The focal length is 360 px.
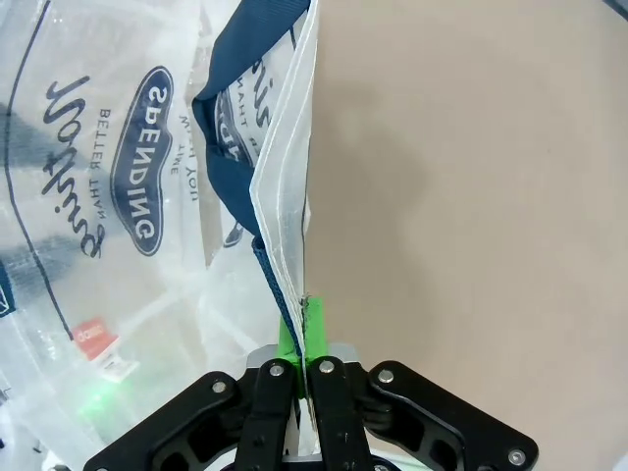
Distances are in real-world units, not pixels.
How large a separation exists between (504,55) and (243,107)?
26.6cm

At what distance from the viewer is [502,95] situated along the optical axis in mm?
282

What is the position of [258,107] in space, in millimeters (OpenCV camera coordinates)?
(-27, -65, 161)

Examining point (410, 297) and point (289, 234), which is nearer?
point (289, 234)

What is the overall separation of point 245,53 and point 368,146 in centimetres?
18.1

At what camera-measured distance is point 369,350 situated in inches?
13.58

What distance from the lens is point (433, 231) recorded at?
317 millimetres

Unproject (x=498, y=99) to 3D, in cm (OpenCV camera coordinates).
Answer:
(17.3, -13.4, 28.4)

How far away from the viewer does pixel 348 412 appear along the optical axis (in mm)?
83

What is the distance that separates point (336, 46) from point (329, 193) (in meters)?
0.141

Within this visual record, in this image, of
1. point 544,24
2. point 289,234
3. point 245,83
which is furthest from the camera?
point 544,24

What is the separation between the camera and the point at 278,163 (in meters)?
0.104

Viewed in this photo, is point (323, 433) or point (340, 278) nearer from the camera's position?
point (323, 433)

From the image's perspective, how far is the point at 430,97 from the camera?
0.295 meters

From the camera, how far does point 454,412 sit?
0.261 feet

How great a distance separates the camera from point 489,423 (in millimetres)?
74

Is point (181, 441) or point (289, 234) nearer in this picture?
point (181, 441)

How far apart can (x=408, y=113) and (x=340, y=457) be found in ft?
0.971

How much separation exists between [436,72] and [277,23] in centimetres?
21.7

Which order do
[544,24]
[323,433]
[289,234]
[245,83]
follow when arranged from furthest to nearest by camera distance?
[544,24] → [245,83] → [289,234] → [323,433]

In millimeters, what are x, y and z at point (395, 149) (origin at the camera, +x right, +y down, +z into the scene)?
(74, -84, 309)

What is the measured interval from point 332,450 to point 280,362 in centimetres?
3.8

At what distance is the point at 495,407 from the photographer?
33.4 cm
